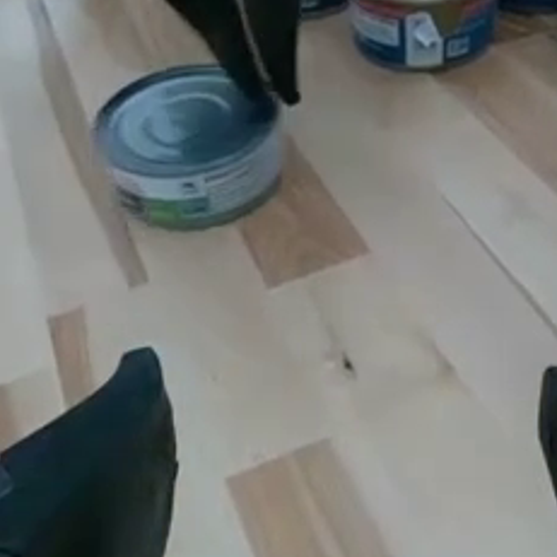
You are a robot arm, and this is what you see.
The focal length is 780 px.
estimated width of the held tin: 0.078 m.
